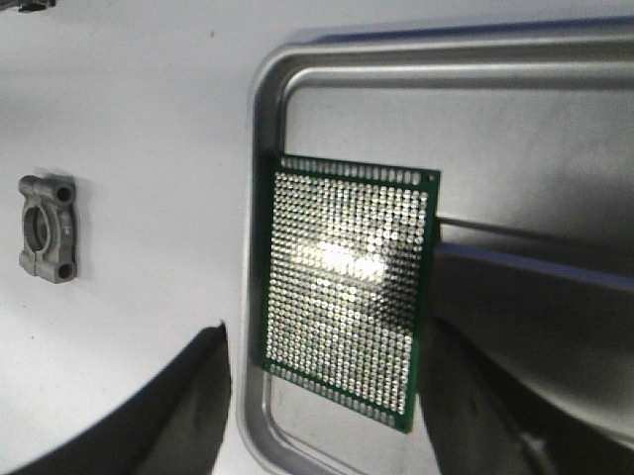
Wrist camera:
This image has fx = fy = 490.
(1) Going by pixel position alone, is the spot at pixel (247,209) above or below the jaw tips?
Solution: Above.
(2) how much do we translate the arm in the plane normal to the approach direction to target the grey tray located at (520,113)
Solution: 4.7 centimetres to the right; 5.5 centimetres up.
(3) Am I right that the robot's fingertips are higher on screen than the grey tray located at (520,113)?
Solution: No.
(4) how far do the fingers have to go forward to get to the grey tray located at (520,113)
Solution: 2.4 centimetres.
